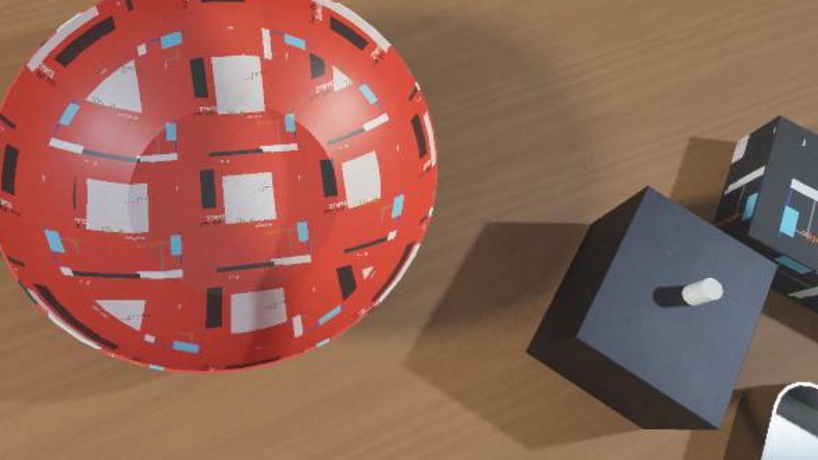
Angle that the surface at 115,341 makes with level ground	67 degrees
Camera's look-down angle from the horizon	69 degrees
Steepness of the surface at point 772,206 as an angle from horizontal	0 degrees
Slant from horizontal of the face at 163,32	55 degrees
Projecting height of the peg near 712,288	0.016 meters
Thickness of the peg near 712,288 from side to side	0.011 meters
